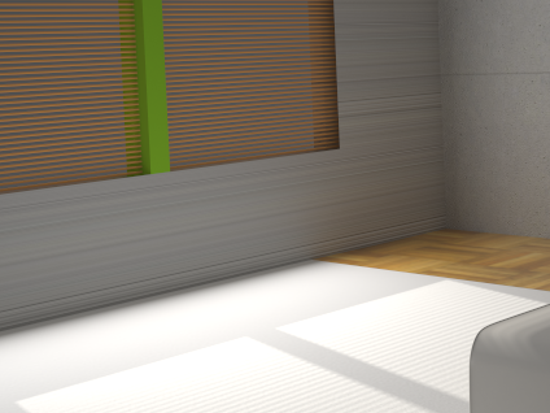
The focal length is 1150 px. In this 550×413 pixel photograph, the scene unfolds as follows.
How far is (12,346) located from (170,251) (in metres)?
1.26

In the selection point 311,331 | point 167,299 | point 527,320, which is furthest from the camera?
point 167,299

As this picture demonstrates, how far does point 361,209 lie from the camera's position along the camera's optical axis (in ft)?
24.6

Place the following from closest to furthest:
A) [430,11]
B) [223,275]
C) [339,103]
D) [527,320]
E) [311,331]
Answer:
1. [527,320]
2. [311,331]
3. [223,275]
4. [339,103]
5. [430,11]

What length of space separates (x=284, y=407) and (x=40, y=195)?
2091 mm

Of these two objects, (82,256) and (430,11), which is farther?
(430,11)

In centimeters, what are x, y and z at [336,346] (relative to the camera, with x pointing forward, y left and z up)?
(509, -27, -61)

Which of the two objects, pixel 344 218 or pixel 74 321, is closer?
pixel 74 321

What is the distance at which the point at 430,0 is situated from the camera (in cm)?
788

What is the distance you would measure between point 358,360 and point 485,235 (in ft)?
10.4

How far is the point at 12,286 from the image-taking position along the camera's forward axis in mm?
5710

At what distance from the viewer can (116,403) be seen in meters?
4.42

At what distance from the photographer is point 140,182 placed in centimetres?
622

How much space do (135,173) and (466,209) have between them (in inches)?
107

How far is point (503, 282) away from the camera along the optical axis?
6252 millimetres

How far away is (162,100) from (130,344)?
156 cm

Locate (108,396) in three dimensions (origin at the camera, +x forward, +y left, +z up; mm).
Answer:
(4510, 641, -728)

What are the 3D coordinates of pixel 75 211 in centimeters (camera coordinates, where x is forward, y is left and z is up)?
(594, 102, -2)

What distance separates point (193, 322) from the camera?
5666 millimetres

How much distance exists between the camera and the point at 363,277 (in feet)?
21.6

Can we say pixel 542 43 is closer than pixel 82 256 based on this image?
No

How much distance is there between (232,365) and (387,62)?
3.31 metres

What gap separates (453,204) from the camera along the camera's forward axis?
318 inches
